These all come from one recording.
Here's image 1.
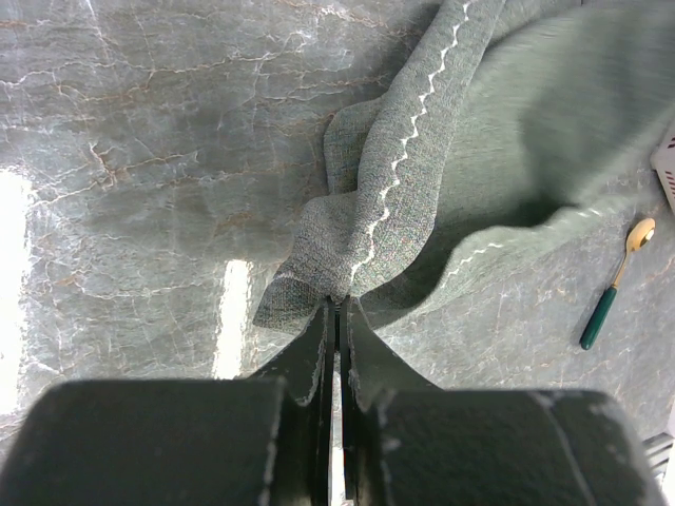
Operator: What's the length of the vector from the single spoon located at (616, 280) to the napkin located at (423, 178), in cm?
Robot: 45.2
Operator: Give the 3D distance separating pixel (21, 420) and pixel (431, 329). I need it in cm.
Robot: 28.0
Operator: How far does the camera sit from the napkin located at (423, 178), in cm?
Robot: 19.3
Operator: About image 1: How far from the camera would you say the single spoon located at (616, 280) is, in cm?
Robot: 51.7
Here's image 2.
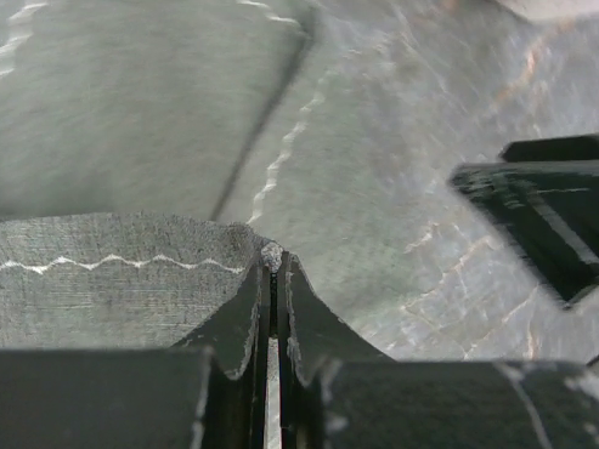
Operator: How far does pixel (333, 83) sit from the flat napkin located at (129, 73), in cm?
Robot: 14.7
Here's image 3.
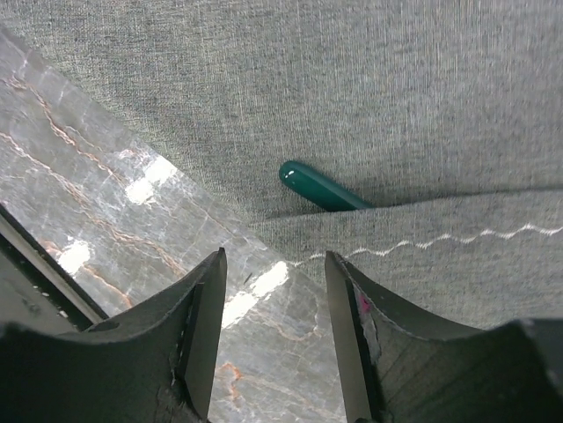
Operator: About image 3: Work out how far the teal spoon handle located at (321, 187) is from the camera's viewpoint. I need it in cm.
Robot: 18.2
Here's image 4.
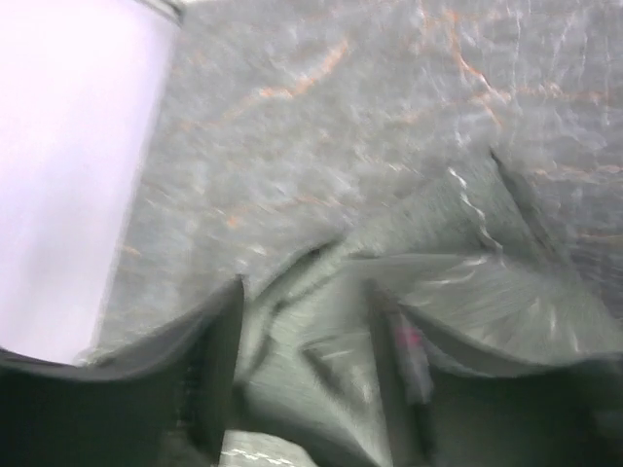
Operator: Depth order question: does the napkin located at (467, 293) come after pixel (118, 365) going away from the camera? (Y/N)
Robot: Y
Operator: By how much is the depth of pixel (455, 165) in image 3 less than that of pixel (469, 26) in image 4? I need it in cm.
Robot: 9.4
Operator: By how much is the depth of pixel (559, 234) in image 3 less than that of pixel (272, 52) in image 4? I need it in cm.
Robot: 23.3
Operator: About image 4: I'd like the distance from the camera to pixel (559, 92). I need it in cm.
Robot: 23.7
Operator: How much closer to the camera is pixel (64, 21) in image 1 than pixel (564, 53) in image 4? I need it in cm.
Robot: 5.3
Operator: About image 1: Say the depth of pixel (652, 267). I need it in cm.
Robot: 57.2
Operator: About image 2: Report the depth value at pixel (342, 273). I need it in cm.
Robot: 34.7
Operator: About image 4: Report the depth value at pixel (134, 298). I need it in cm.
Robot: 55.8
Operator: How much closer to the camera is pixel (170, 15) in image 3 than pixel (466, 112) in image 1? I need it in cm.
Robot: 13.1
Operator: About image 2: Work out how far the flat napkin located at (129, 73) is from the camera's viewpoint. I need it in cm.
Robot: 28.0
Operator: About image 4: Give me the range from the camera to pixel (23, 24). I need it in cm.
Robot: 50.4
